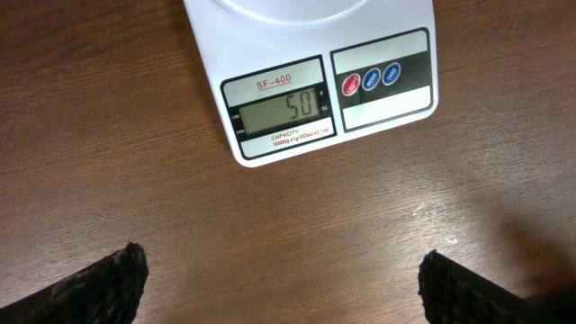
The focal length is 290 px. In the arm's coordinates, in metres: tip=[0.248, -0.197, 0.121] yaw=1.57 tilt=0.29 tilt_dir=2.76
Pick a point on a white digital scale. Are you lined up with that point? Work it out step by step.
White digital scale: at (320, 66)
Where the gripper would land: (268, 175)
Error right in the image ≈ 0.034 m
Error up in the image ≈ 0.078 m
Image right, in the arm's axes = (cos(yaw), sin(yaw)) = (cos(1.57), sin(1.57)) = (0.001, 1.000)
Image up, in the arm's axes = (-sin(yaw), cos(yaw)) = (-1.000, 0.001)
Move = error right × image right + error up × image up = 0.034 × (0.001, 1.000) + 0.078 × (-1.000, 0.001) = (-0.078, 0.034) m
Target = tip + move = (0.248, -0.197) + (-0.078, 0.034) = (0.170, -0.163) m
Length of the move = √((-0.078)² + 0.034²) = 0.085 m
Lined up (within 0.02 m)? 0.085 ≥ 0.02, so no
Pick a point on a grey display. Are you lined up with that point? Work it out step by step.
Grey display: at (292, 107)
Where the gripper would land: (268, 175)
Error right in the image ≈ 0.016 m
Error up in the image ≈ 0.052 m
Image right, in the arm's axes = (cos(yaw), sin(yaw)) = (cos(1.57), sin(1.57)) = (0.001, 1.000)
Image up, in the arm's axes = (-sin(yaw), cos(yaw)) = (-1.000, 0.001)
Move = error right × image right + error up × image up = 0.016 × (0.001, 1.000) + 0.052 × (-1.000, 0.001) = (-0.052, 0.016) m
Target = tip + move = (0.248, -0.197) + (-0.052, 0.016) = (0.196, -0.181) m
Length of the move = √((-0.052)² + 0.016²) = 0.054 m
Lined up (within 0.02 m)? 0.054 ≥ 0.02, so no
